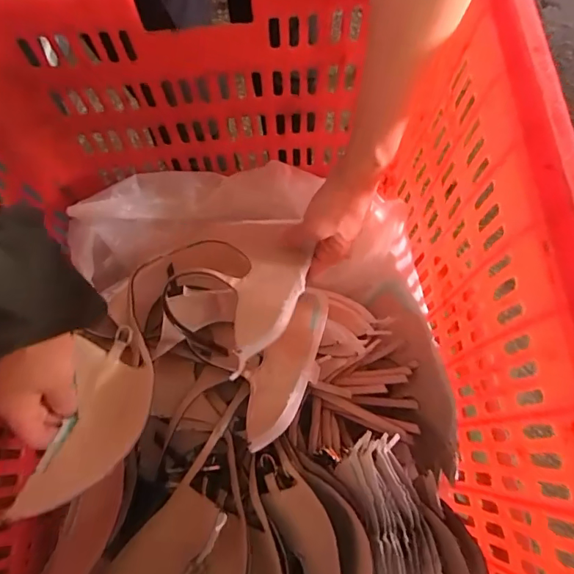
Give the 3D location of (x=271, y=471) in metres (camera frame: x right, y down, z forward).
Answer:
(-0.014, 0.168, 0.439)

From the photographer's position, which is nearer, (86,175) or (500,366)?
(500,366)

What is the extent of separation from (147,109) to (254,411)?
0.32 metres

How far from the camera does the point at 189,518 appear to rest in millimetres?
451

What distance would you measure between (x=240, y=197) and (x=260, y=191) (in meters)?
0.03

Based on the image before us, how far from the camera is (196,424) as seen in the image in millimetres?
477

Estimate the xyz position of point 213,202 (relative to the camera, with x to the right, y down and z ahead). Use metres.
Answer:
(-0.088, -0.102, 0.586)

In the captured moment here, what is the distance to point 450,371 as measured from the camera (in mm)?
471

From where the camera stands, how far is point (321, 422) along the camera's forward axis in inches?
19.58

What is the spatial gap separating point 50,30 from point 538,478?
19.50 inches

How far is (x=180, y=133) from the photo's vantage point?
532 mm

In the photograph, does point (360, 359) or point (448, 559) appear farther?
point (360, 359)

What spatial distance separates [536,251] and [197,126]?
0.37m

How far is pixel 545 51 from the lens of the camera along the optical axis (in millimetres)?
309

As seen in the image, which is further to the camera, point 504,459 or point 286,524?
point 286,524

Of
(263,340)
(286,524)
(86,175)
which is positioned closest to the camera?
(263,340)

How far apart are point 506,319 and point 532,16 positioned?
201 mm

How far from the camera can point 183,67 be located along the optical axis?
44.8 centimetres

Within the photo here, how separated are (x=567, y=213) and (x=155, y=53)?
358mm

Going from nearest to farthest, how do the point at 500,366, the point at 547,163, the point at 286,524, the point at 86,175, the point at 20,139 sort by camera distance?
the point at 547,163 → the point at 500,366 → the point at 286,524 → the point at 20,139 → the point at 86,175

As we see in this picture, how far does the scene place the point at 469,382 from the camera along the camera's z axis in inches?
16.59

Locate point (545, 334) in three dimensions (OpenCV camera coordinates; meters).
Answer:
(0.157, 0.029, 0.293)

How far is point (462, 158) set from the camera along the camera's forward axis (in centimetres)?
40.0
